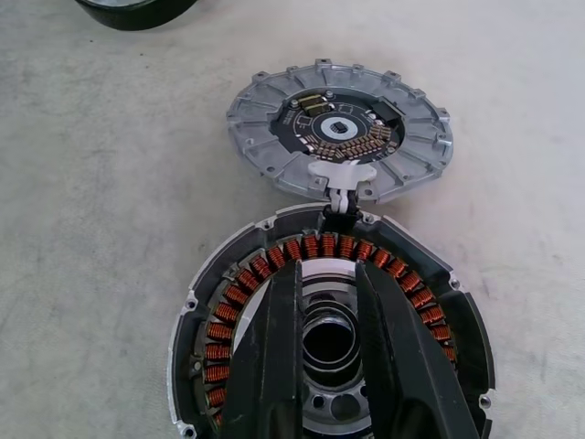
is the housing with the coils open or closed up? It's open, with the coils inside exposed.
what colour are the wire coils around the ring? copper orange
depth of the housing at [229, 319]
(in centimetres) 11.0
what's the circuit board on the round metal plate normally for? controlling the motor electronically
